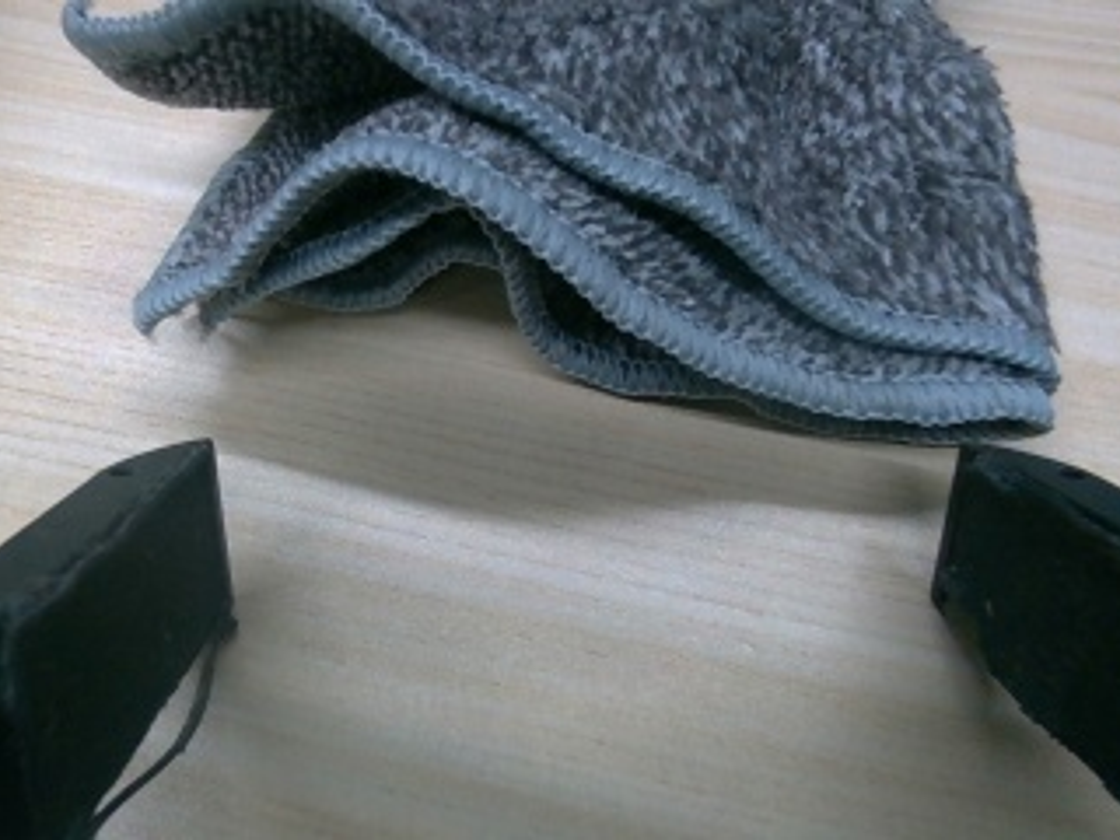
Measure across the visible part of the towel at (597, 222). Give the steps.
Physical size ≈ 11.4 cm
Opposite edges: (187, 222), (1030, 222)
Size in the image = 1030 − 187 = 843 px
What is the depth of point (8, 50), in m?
0.148
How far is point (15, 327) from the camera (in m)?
0.118
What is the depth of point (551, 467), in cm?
10.7
